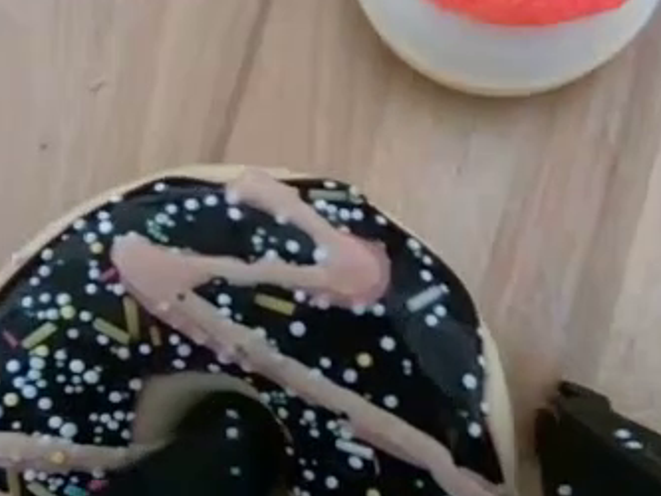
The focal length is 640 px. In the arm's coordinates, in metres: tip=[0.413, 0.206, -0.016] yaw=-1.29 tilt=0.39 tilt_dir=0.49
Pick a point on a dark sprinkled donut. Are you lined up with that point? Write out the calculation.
Dark sprinkled donut: at (360, 360)
Where the gripper would land: (405, 409)
Offset right in the image ≈ -0.006 m
Offset up in the image ≈ 0.011 m
Image right, in the arm's axes = (cos(yaw), sin(yaw)) = (cos(-1.29), sin(-1.29)) = (0.277, -0.961)
Image up, in the arm's axes = (-sin(yaw), cos(yaw)) = (0.961, 0.277)
Move = offset right × image right + offset up × image up = -0.006 × (0.277, -0.961) + 0.011 × (0.961, 0.277) = (0.009, 0.009) m
New position = tip + move = (0.413, 0.206) + (0.009, 0.009) = (0.422, 0.215) m
Length of the move = √(0.009² + 0.009²) = 0.013 m
Lined up (within 0.02 m)? 0.013 < 0.02, so yes
